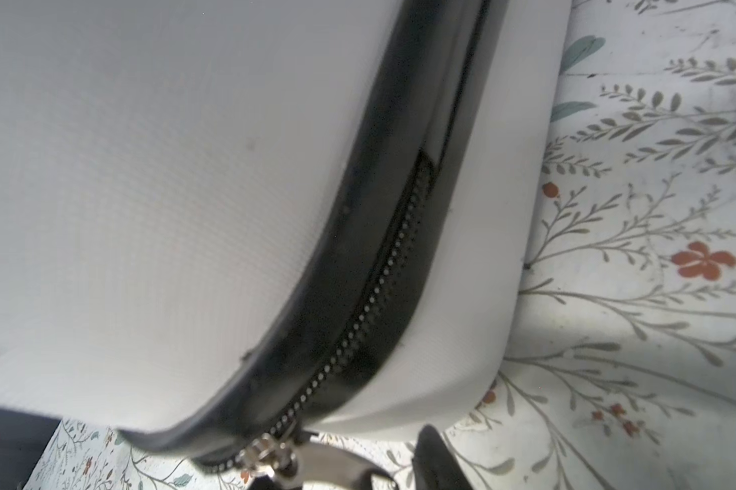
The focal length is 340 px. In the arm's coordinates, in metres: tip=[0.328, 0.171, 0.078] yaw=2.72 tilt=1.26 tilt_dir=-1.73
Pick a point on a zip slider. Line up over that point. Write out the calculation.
Zip slider: at (292, 461)
Spot straight below the gripper: (356, 445)
Gap right in the image ≈ -0.004 m
Gap up in the image ≈ -0.006 m
Image right, in the arm's axes = (cos(yaw), sin(yaw)) = (cos(2.72), sin(2.72)) = (-0.912, 0.409)
Image up, in the arm's axes = (-sin(yaw), cos(yaw)) = (-0.409, -0.912)
Move = gap right · image right + gap up · image up = -0.004 · (-0.912, 0.409) + (-0.006) · (-0.409, -0.912) = (0.006, 0.004) m
Goal = tip + move = (0.328, 0.171) + (0.006, 0.004) = (0.334, 0.175) m
Length of the move = √(0.006² + 0.004²) = 0.007 m
Lined up to begin with (within 0.02 m)? 0.007 < 0.02, so yes
